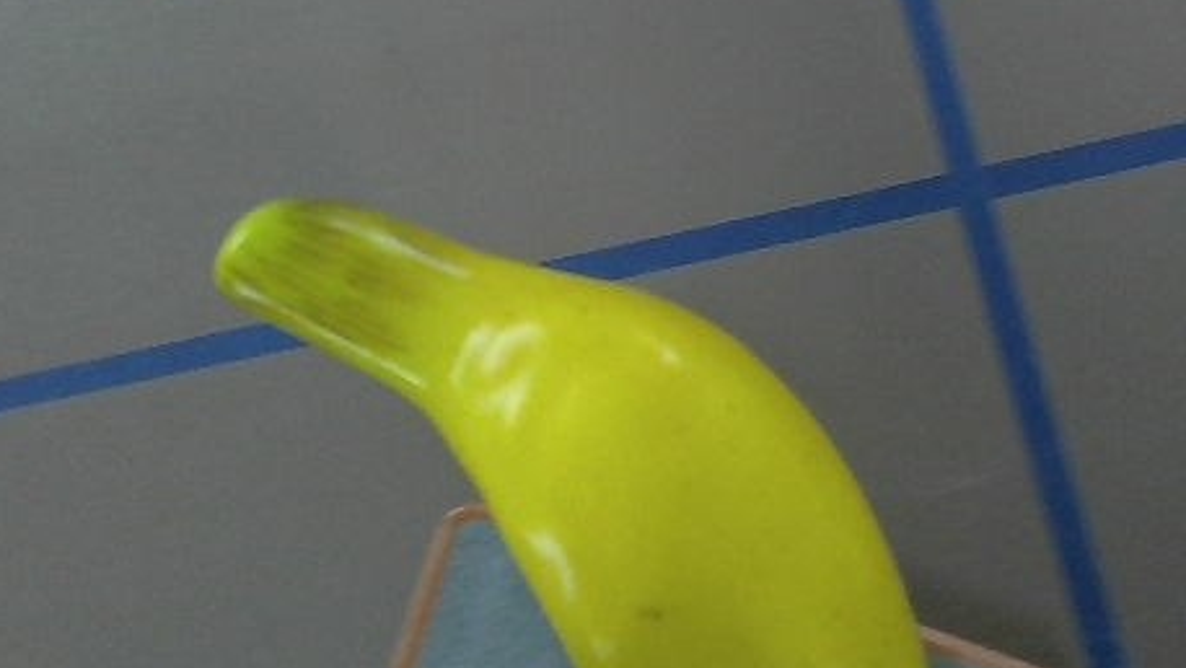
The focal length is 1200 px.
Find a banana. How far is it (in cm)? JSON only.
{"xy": [695, 539], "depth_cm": 13.5}
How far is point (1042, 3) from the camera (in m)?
0.338
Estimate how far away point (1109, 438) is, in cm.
32.0
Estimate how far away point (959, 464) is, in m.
0.329
